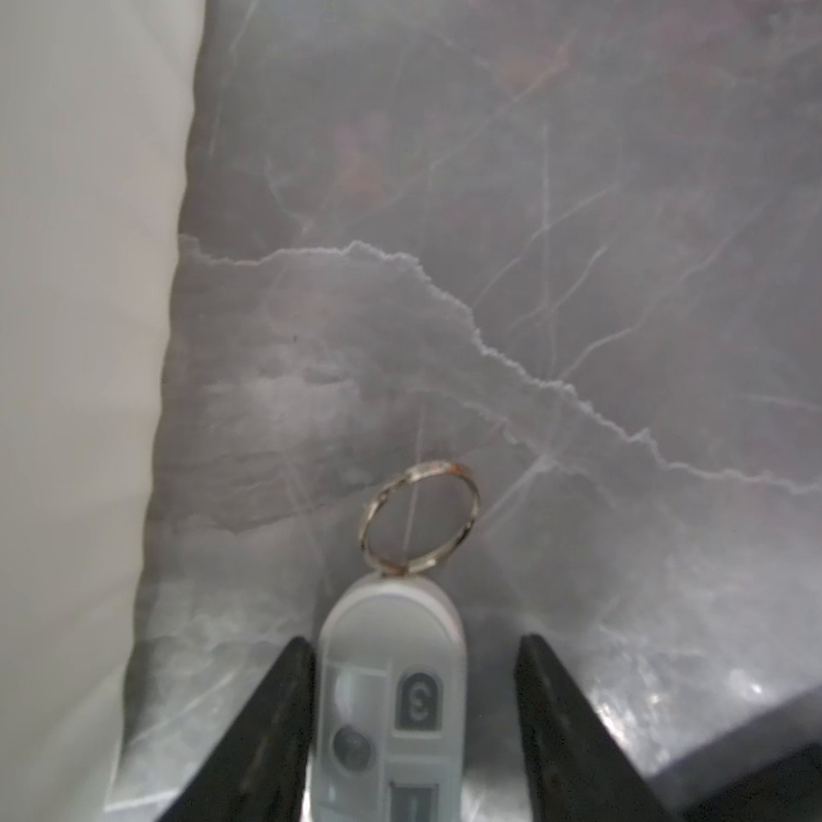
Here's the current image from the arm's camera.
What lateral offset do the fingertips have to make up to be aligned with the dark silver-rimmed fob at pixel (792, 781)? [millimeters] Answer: right by 71
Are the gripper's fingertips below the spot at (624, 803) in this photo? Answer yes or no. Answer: No
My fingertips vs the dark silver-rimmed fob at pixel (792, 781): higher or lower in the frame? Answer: Higher
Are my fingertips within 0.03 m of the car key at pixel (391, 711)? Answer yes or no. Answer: Yes
